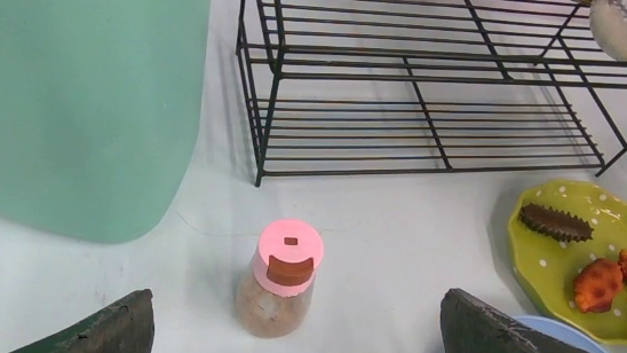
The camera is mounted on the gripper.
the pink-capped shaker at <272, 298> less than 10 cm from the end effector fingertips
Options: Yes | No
No
